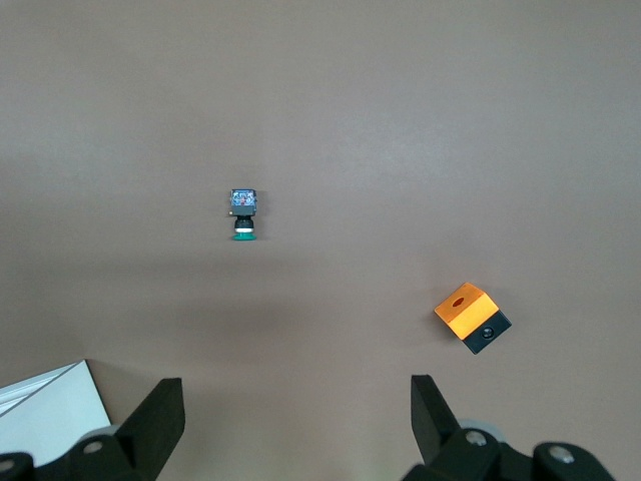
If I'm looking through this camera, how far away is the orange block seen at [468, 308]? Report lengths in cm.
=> 56.5 centimeters
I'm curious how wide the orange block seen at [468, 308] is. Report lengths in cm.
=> 7.0 centimeters
